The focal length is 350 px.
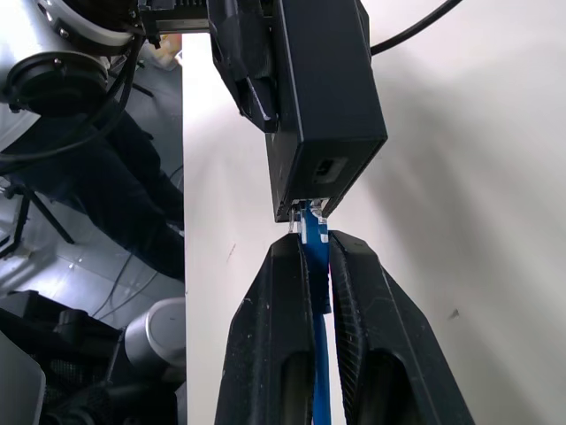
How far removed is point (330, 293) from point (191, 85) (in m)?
0.378

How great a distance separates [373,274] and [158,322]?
35.9cm

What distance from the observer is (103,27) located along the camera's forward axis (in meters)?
0.203

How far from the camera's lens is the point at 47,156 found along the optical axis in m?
0.244

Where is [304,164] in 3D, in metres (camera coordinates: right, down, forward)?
(0.006, -0.010, 0.076)

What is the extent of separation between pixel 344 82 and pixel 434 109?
206 millimetres

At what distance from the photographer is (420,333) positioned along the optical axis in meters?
0.063

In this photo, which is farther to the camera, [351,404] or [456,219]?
[456,219]

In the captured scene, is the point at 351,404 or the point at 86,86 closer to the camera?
the point at 351,404

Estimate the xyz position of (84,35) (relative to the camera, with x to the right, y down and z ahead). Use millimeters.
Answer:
(-114, -104, 203)

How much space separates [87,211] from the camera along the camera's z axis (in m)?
0.785

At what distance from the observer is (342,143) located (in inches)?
2.77

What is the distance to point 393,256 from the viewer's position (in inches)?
8.16

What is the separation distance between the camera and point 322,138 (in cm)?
6.9

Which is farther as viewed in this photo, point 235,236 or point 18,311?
point 18,311

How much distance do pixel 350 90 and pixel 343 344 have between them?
5.2 cm

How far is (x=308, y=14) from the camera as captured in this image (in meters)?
0.076

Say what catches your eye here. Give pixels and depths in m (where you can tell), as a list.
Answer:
- blue Ethernet cable [320, 373]
- small black box [323, 106]: 0.071 m
